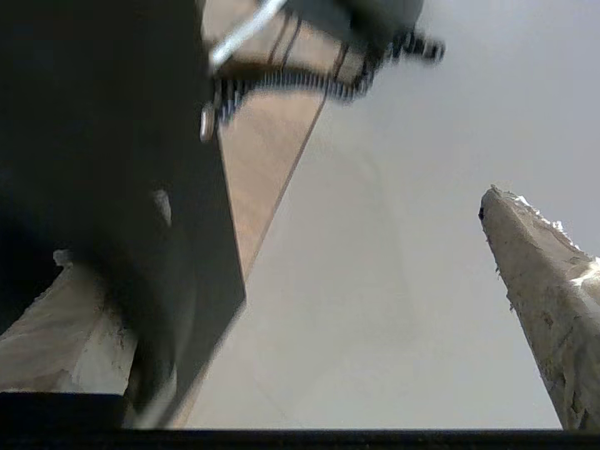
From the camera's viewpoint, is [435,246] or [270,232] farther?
[270,232]

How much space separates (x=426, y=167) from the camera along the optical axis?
33.4 cm

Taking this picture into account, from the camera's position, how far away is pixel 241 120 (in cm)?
37.5

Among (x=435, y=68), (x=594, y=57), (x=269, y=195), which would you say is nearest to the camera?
(x=594, y=57)

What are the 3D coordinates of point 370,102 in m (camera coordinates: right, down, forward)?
(0.062, -0.108, 0.360)

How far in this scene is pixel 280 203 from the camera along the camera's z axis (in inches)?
16.77

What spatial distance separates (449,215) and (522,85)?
10.7 cm

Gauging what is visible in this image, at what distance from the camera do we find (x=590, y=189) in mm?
270

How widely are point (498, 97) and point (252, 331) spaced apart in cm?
34.0

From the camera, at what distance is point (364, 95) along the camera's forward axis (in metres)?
0.36

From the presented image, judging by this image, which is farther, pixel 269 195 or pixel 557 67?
pixel 269 195

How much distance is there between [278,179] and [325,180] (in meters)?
0.06

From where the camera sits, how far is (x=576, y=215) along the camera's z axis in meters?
0.28

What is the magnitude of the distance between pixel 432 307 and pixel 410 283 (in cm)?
2.6

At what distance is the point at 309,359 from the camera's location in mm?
419

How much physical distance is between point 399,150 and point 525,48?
4.51 inches

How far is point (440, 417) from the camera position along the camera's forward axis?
0.34 m

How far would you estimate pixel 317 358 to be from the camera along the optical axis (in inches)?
16.20

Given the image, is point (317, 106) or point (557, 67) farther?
point (317, 106)

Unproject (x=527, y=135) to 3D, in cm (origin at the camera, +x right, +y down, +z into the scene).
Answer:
(16.2, -6.4, 29.0)

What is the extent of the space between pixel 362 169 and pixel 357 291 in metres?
0.11

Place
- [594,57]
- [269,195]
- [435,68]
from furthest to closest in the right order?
[269,195], [435,68], [594,57]

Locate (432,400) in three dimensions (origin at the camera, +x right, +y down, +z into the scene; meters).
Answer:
(0.111, 0.147, 0.341)
